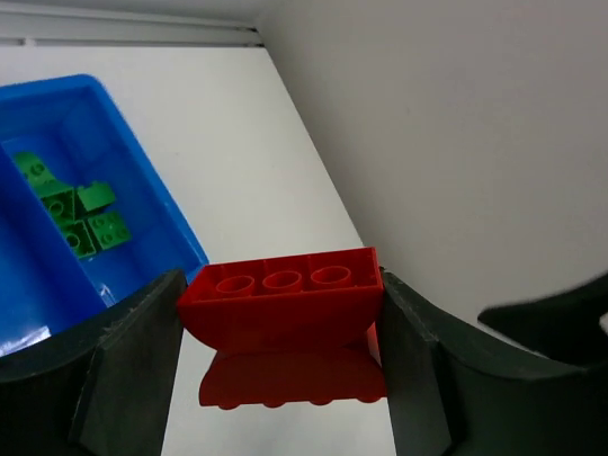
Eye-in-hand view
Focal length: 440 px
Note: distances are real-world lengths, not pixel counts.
Based on this photo, what's the distance between point (375,98) and point (532,137)? A rough figure will do.
Answer:
They're about 245 millimeters apart.
Which one's nearer, point (107,385) or point (532,137)?
Answer:
Point (107,385), by the look of it.
Looking at this photo, what's the depth of point (237,361)? A rough figure will do.
Answer:
It's about 141 millimeters away.
Give me the depth of point (97,372). A rough figure will do.
Answer:
Somewhere near 81 millimeters.
How long would a straight line from point (206,194) to point (107,385) be? A rough figure will do.
Answer:
~461 millimeters
how far apart point (237,361) and point (97,372)
A rough figure will do.
Answer:
Straight line: 64 millimeters.
